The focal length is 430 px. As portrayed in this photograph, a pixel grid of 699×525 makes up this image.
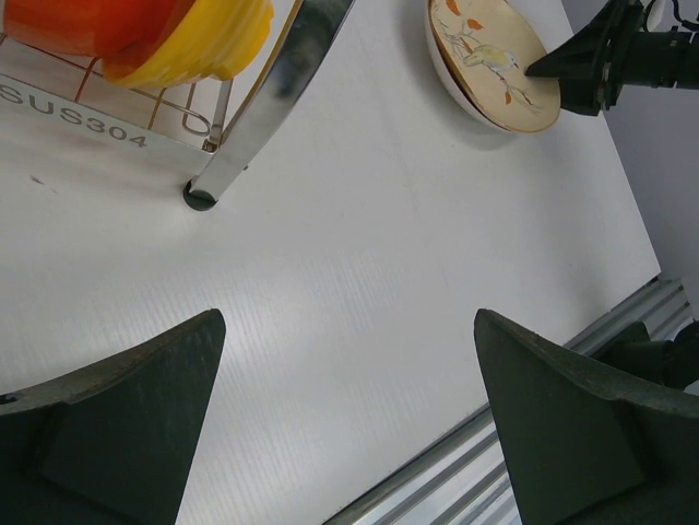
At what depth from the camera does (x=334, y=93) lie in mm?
389

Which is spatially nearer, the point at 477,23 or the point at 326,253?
the point at 326,253

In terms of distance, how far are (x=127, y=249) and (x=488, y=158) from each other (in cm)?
39.7

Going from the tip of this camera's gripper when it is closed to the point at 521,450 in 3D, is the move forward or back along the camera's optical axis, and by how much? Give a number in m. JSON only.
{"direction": "back", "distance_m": 0.040}

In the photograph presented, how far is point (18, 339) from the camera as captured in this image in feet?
0.758

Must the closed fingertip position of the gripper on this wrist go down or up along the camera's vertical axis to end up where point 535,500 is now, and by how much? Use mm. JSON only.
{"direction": "down", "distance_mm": 38}

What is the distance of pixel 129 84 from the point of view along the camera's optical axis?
0.218 m

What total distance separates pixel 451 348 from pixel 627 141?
0.616 metres

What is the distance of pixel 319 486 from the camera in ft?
1.017

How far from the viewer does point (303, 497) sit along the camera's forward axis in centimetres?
30.2

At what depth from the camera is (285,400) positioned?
30.8 centimetres

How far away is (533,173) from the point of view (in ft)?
1.794

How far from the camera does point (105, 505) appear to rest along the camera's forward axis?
3.16 inches

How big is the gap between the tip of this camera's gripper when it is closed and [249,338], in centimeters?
17.1

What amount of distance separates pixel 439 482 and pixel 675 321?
574mm

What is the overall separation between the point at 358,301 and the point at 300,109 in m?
0.169

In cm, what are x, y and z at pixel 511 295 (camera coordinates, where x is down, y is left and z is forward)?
(2.9, -17.7, 47.4)

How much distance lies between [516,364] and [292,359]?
0.742 ft

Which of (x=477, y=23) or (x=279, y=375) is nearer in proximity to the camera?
(x=279, y=375)

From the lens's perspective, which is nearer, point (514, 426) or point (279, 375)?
point (514, 426)

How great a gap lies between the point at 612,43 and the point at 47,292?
592 millimetres

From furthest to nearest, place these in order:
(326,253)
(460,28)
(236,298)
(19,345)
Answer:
(460,28) → (326,253) → (236,298) → (19,345)

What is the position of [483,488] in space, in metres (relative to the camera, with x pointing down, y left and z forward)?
(0.204, -0.123, 0.397)

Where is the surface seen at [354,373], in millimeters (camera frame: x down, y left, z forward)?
(83, -2, 344)

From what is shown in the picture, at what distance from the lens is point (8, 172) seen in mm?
243

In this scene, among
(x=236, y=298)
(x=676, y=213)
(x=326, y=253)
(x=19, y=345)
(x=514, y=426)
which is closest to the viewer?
(x=514, y=426)

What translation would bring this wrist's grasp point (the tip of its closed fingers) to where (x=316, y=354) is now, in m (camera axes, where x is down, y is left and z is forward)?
(0.048, 0.026, 0.179)
